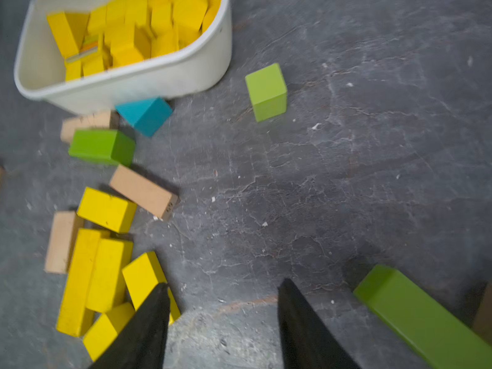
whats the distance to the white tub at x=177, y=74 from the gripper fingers About 0.176 m.
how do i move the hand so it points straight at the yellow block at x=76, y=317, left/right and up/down 0.139 m left and 0.110 m down should do it.
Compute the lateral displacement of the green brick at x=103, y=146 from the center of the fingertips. Best guess: 0.125 m left.
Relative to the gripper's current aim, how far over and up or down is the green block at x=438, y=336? 0.122 m right and 0.038 m down should do it.
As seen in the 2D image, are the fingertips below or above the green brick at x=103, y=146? The fingertips appear below the green brick at x=103, y=146 in the 2D image.
